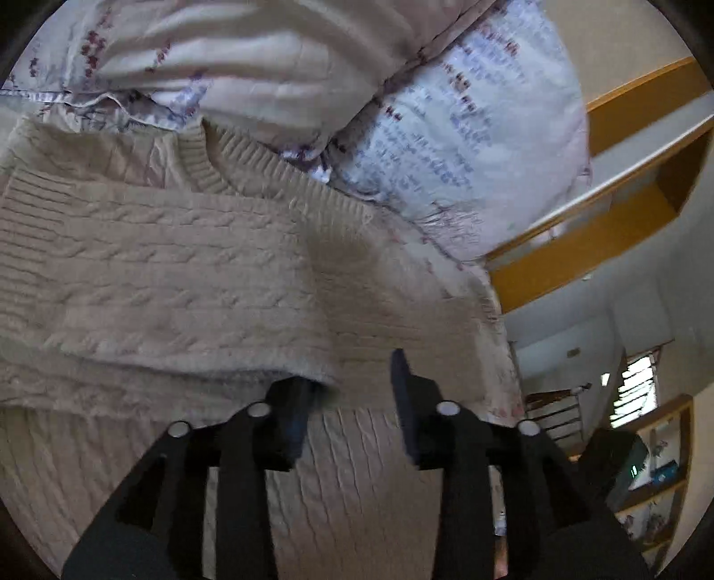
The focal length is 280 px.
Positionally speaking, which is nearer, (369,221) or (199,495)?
(199,495)

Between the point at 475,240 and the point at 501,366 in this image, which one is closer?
the point at 475,240

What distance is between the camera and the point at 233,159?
6.87 inches

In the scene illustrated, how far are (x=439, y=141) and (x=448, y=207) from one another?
0.349 feet

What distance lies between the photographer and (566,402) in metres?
2.921

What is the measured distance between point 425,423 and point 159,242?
0.147 metres

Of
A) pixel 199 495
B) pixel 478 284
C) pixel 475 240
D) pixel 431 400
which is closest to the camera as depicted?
pixel 199 495

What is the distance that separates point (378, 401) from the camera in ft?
0.631

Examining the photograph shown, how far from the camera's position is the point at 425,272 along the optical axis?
0.352 metres

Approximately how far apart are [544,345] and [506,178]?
15.362ft

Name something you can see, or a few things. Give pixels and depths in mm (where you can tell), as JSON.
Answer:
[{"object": "cream cable-knit sweater", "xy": [156, 277]}, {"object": "wooden headboard", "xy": [580, 259], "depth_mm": 1239}, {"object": "floral pillow", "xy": [469, 147], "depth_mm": 269}]

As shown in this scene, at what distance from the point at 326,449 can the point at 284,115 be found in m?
0.229

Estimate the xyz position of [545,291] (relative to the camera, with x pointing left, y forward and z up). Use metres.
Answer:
(-1.177, 1.400, -0.001)

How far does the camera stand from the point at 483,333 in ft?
1.528

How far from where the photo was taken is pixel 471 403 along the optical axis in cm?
31.2

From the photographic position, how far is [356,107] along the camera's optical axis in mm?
212

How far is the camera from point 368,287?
0.799 ft

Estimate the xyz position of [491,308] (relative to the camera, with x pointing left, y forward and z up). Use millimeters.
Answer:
(-313, 576, -39)
